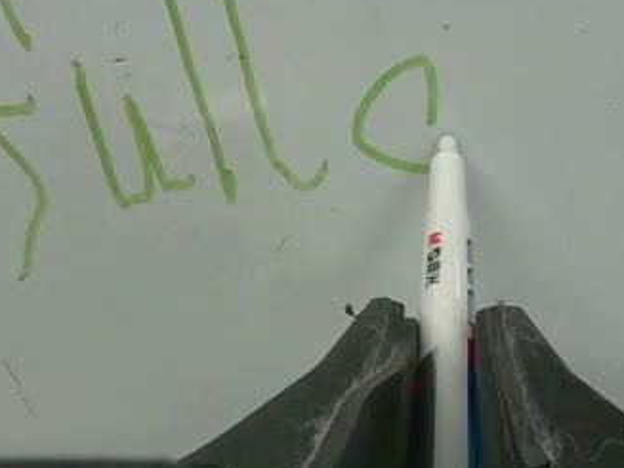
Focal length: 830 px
1. At what distance from the camera does the point at <277, 60> appear?
18.8 centimeters
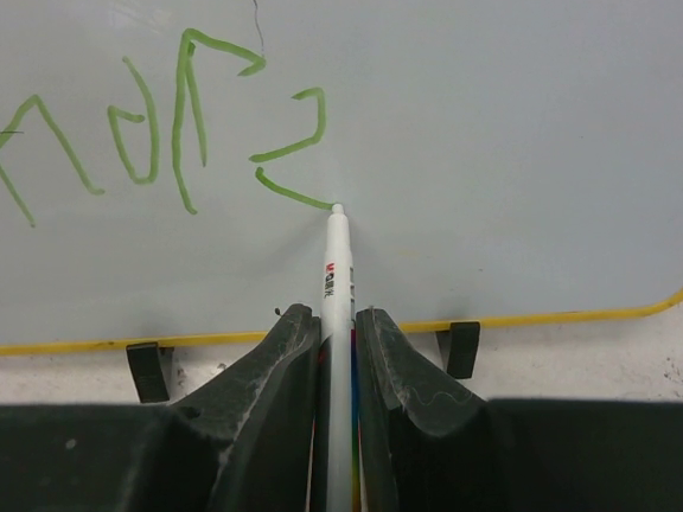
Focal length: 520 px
2. At what distance from the camera does the point at <489, 39> appear?
15.0 centimeters
